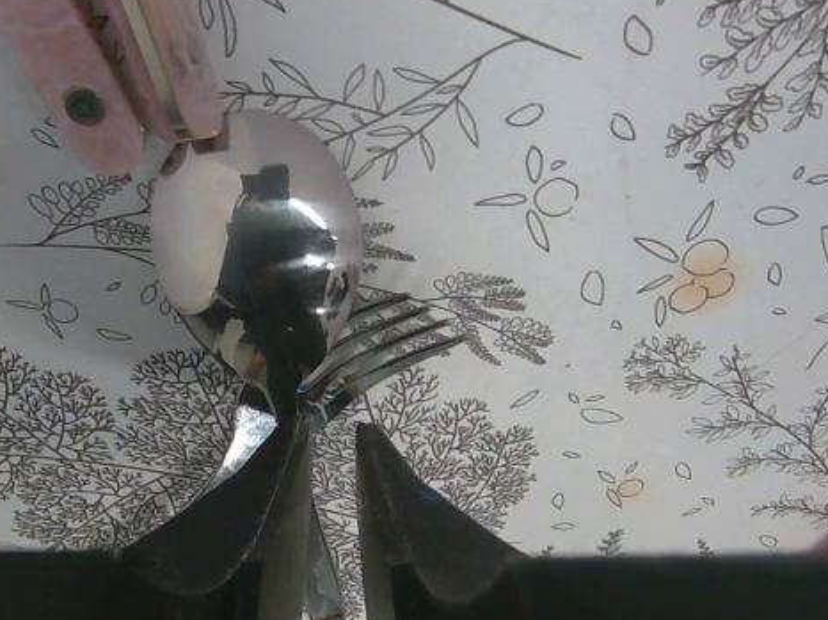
Query: So how far away from us is the spoon @ x=254, y=222 in this picture?
Result: about 4.7 inches
Query: Quick one: is the spoon @ x=254, y=222 under 3.1 inches wide?
Result: yes
